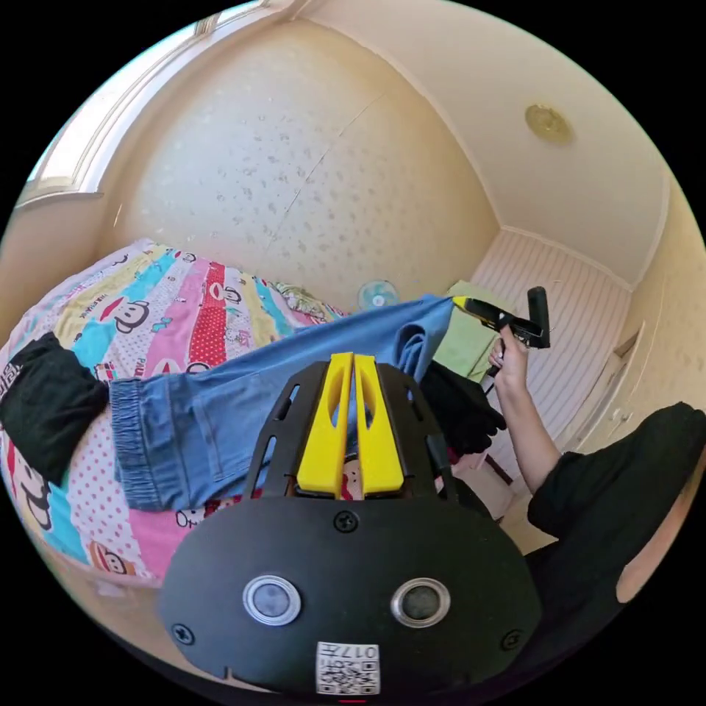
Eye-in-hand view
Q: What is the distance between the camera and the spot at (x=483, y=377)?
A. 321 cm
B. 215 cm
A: B
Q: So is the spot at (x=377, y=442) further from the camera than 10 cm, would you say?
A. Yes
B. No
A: B
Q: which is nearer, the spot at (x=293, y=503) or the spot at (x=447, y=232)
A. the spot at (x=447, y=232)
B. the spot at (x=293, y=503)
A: B
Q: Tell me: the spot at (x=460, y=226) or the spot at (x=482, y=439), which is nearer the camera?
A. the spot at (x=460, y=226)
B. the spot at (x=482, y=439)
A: B
